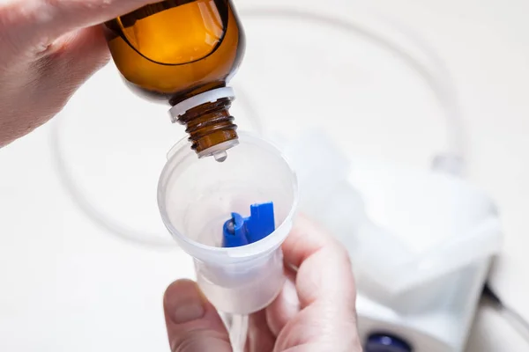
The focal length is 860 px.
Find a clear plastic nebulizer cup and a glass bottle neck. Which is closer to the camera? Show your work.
Clear plastic nebulizer cup: pixel (216, 204), depth ~ 29.6 cm
Glass bottle neck: pixel (211, 128), depth ~ 24.9 cm
Depths: 24.9 < 29.6
Closer: glass bottle neck
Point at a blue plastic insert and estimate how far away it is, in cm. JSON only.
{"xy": [249, 226], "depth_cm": 27.6}
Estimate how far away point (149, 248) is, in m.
0.387
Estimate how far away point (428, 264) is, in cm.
33.2
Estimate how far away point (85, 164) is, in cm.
41.8
